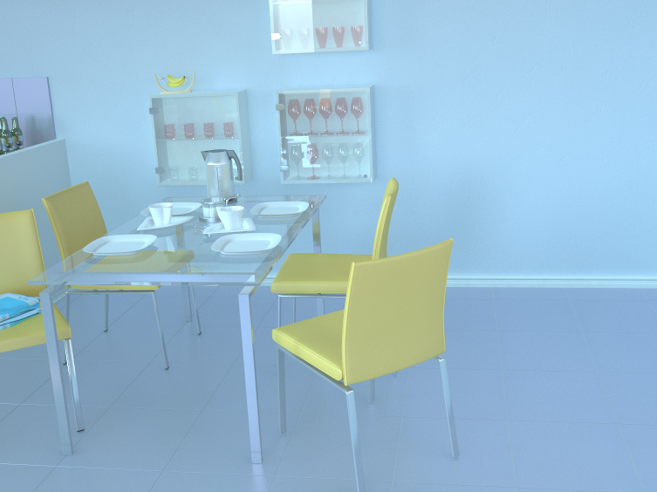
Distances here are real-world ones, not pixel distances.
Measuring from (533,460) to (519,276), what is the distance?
1587mm

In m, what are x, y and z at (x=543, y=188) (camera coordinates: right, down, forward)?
(1.03, -0.28, 3.71)

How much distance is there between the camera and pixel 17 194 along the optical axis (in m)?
3.61

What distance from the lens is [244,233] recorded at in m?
2.81

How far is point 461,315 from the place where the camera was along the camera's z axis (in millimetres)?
3528

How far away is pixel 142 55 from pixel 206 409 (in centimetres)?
193

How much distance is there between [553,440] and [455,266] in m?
1.51

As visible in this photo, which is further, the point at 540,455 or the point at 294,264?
the point at 294,264

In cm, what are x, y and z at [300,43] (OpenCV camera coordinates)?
(-13, -94, 354)

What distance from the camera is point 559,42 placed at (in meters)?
3.51

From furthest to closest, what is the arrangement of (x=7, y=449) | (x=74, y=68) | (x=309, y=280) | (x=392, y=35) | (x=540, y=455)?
(x=74, y=68)
(x=392, y=35)
(x=309, y=280)
(x=7, y=449)
(x=540, y=455)

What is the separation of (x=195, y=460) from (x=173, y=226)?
896 millimetres

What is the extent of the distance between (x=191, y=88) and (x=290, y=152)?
24.7 inches

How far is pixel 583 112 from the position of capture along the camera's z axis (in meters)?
3.58

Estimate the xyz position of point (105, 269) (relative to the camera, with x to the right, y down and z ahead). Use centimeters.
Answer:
(-71, 7, 246)

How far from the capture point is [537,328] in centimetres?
334

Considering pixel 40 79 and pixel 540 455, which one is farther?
pixel 40 79

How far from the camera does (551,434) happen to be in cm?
250

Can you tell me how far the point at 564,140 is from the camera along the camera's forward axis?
143 inches

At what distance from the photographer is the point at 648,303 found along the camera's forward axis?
3553mm

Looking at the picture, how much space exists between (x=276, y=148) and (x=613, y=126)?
1622 mm

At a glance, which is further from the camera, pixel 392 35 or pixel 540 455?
pixel 392 35

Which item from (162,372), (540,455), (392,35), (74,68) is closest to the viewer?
(540,455)
